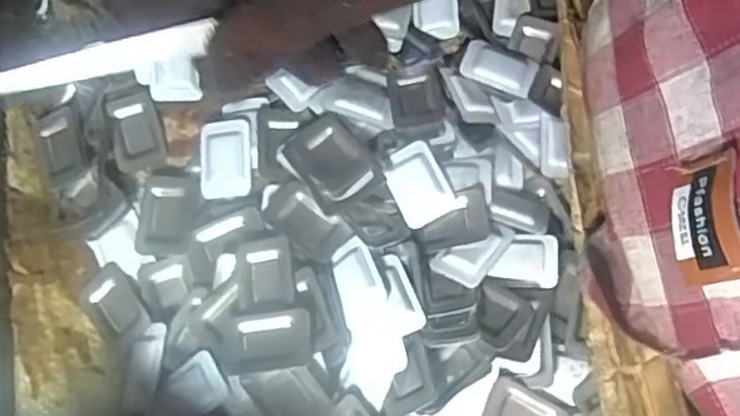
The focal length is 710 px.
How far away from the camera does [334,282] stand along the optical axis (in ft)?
1.088

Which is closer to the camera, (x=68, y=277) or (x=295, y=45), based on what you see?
(x=295, y=45)

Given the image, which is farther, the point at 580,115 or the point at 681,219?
the point at 580,115

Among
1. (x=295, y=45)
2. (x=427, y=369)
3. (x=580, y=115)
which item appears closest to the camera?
(x=295, y=45)

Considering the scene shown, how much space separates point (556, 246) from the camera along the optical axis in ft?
1.086

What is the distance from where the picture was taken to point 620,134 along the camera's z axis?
0.286m

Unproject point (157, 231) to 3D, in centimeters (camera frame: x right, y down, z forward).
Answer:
(-10.4, 1.1, 35.9)

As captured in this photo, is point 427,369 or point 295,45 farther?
point 427,369

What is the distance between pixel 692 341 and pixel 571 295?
0.083m

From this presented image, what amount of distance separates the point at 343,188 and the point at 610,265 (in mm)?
129

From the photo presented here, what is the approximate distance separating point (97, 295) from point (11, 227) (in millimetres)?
51

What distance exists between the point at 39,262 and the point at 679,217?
29.0 cm

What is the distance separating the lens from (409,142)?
0.359 m

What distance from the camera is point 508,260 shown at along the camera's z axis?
33.3cm

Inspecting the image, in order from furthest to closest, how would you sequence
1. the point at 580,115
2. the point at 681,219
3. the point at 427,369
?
the point at 580,115 > the point at 427,369 > the point at 681,219

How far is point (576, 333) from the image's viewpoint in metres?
0.328

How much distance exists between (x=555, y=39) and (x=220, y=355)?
0.234 meters

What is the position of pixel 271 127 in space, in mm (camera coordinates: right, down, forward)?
(-50, -42, 370)

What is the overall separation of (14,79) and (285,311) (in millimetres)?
144

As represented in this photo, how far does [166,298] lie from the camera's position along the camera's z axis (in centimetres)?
35.5

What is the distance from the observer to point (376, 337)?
0.314 m

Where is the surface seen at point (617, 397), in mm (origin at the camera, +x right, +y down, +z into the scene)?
(107, 82, 299)

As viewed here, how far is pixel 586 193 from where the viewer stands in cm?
33.9
